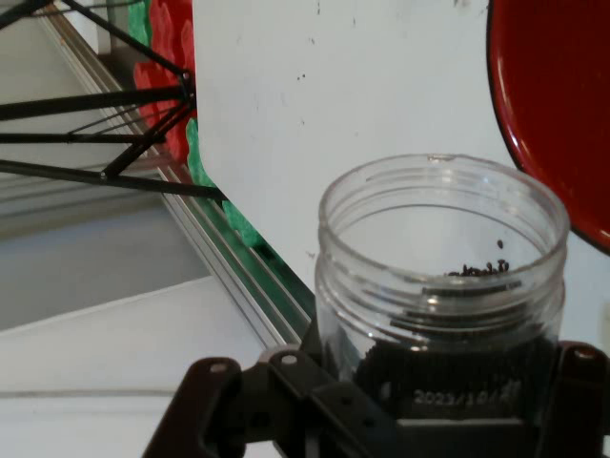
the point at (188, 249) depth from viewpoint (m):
0.99
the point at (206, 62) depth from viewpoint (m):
0.68
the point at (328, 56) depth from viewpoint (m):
0.45
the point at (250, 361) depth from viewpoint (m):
0.77
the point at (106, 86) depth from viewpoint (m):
1.47
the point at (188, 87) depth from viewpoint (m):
0.87
